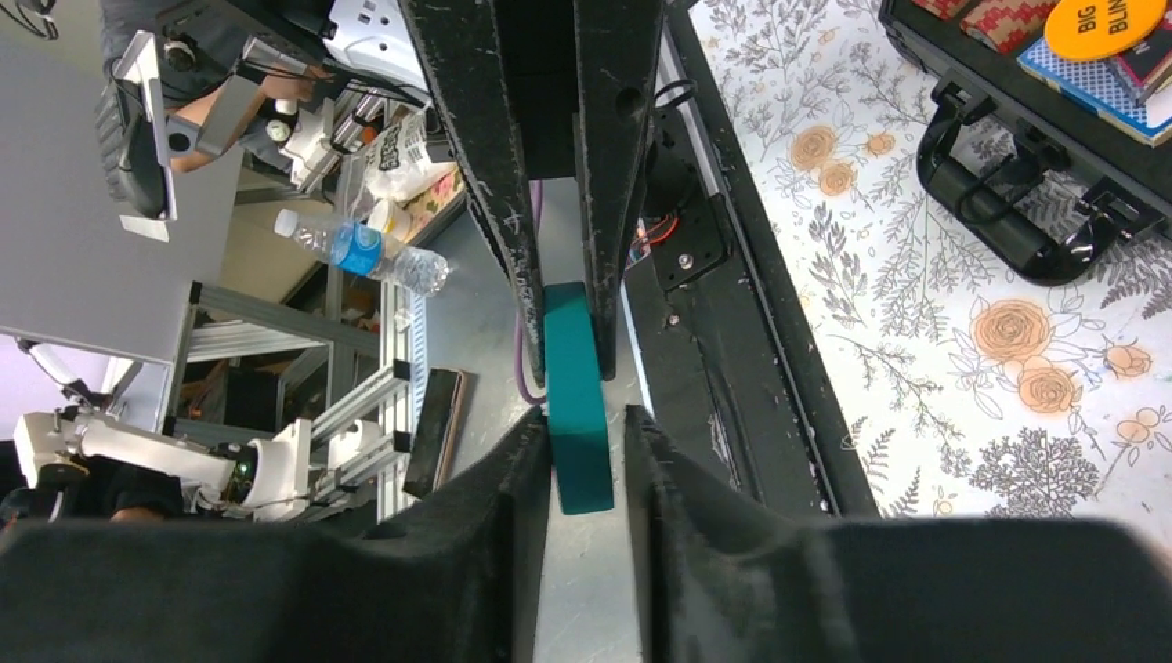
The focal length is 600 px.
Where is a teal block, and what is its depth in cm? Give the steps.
Position in the image: (571, 352)
Endpoints: (548, 401), (602, 395)
Apparent span = sqrt((602 - 548)^2 + (401 - 395)^2) = 54 px
True span ≈ 1.3 cm
Depth = focal length * true span / apparent span = 600 * 1.3 / 54 = 14.4 cm
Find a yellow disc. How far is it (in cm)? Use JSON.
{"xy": [1096, 28], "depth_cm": 31.0}
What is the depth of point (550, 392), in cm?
14.3
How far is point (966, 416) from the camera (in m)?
0.370
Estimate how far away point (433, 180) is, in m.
0.898
